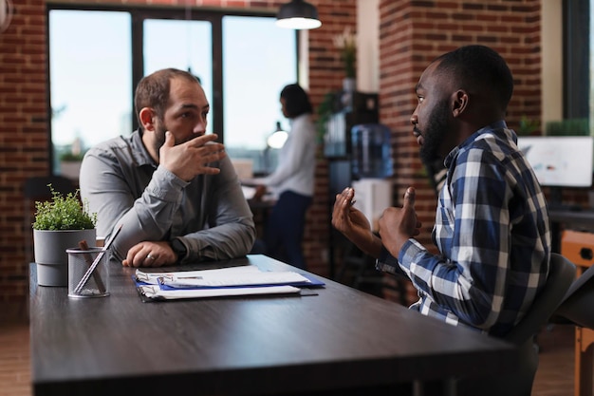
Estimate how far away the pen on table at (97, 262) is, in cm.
165.2
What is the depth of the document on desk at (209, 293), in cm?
165.2
